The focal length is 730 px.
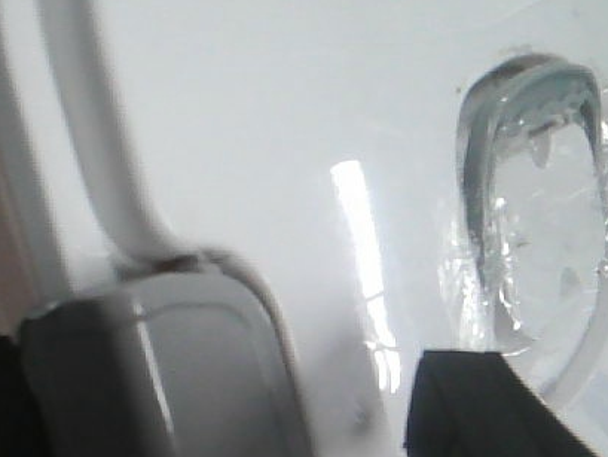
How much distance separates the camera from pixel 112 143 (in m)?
0.10

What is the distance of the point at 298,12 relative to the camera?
13.0 centimetres

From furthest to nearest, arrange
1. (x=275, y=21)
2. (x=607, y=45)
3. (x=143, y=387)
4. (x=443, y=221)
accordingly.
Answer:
(x=607, y=45) > (x=443, y=221) > (x=275, y=21) > (x=143, y=387)

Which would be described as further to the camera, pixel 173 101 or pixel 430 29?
pixel 430 29

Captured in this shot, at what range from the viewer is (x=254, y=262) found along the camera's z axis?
0.11 metres

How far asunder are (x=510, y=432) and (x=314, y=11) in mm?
80

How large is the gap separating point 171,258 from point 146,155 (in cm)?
1.5

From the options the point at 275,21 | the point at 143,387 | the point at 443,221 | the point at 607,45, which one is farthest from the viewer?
the point at 607,45

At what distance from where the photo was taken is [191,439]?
0.09 m

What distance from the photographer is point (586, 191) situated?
24.0cm

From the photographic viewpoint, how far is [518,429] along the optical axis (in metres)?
0.09

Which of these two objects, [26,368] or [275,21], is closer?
[26,368]

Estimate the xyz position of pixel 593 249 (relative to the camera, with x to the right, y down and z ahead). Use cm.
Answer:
(9.0, 0.7, 24.2)

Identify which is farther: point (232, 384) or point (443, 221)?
point (443, 221)

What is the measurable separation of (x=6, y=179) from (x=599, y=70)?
22.2 cm

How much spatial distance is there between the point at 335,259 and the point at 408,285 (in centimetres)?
2.5

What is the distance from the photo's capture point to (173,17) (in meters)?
0.10

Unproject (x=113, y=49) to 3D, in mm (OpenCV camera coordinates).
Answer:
(-25, -24, 95)

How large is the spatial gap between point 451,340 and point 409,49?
6.3cm

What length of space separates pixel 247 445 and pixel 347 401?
31mm

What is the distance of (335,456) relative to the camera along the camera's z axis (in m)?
0.12

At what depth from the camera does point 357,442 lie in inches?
5.10

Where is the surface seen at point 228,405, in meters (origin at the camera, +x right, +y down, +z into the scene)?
(-0.010, 0.024, 0.099)
